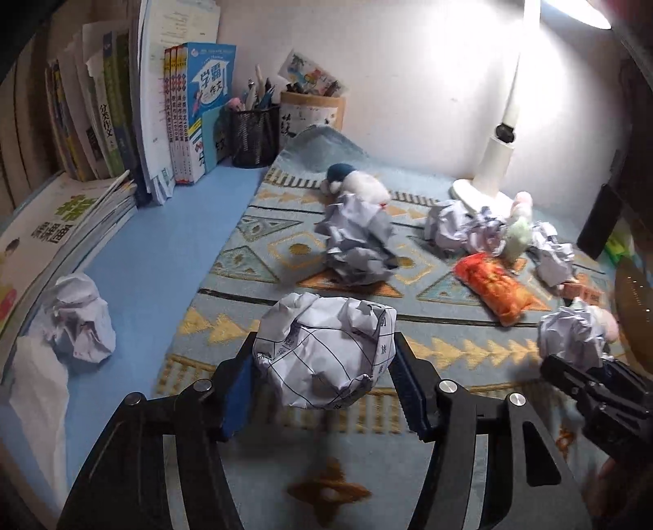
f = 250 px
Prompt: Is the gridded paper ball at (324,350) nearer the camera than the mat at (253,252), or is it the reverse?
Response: the gridded paper ball

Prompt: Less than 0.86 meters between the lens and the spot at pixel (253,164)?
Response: yes

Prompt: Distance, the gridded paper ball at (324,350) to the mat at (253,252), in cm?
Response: approximately 14.3 centimeters

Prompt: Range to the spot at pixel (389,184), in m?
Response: approximately 0.338 meters

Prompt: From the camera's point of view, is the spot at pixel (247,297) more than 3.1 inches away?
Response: yes

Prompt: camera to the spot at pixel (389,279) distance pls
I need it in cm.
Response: approximately 20.6 centimeters

